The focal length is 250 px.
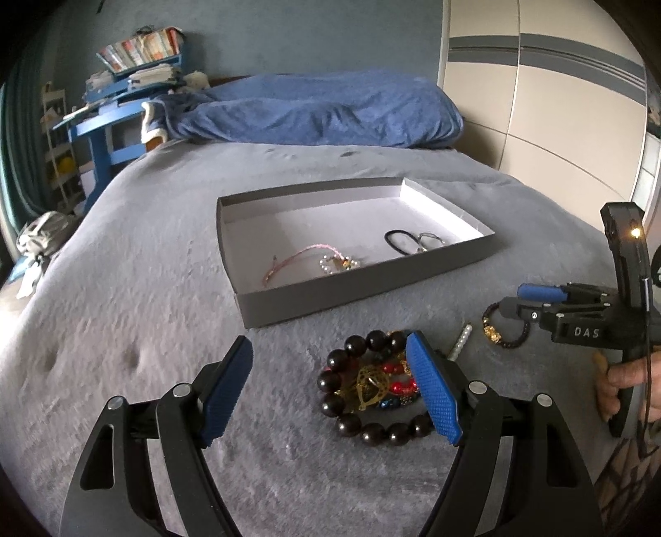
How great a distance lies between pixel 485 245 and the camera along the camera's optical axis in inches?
10.19

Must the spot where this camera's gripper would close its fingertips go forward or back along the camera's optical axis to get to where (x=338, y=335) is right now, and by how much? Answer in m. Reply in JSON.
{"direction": "forward", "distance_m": 0.051}

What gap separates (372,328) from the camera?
18.9 centimetres

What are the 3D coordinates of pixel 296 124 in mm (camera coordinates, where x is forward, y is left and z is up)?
(860, 131, 575)

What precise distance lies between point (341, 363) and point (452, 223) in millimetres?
269

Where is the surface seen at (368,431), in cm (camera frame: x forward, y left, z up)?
(11.7, -2.0, -8.5)

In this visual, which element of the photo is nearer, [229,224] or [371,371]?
[371,371]

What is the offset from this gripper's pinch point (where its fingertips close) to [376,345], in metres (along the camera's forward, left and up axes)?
(0.027, -0.030, -0.012)

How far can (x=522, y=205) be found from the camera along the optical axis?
49.4cm

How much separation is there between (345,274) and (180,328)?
137mm

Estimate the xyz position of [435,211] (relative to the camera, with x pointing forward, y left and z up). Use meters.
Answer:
(0.346, -0.154, 0.091)

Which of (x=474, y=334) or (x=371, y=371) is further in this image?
(x=474, y=334)

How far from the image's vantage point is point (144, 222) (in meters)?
0.301

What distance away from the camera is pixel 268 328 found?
7.19 inches

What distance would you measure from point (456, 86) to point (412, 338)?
217.7cm

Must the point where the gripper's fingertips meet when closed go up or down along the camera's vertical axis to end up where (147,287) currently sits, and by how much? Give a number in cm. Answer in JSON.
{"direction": "up", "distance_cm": 2.1}

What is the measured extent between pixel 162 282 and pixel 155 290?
0.51 inches

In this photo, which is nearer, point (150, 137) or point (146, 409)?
point (146, 409)

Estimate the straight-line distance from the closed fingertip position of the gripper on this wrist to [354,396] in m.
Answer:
0.044

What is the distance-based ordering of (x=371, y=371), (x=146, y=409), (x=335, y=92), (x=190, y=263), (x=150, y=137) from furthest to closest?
(x=335, y=92) > (x=150, y=137) > (x=190, y=263) > (x=371, y=371) > (x=146, y=409)

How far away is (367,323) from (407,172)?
50.1cm

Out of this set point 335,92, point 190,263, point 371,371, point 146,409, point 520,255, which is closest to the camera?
point 146,409

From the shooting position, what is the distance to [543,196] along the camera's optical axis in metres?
0.592

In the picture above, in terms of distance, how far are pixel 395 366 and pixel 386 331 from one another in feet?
0.108

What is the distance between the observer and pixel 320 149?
71.1cm

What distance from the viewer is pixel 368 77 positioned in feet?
3.242

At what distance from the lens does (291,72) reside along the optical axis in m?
1.310
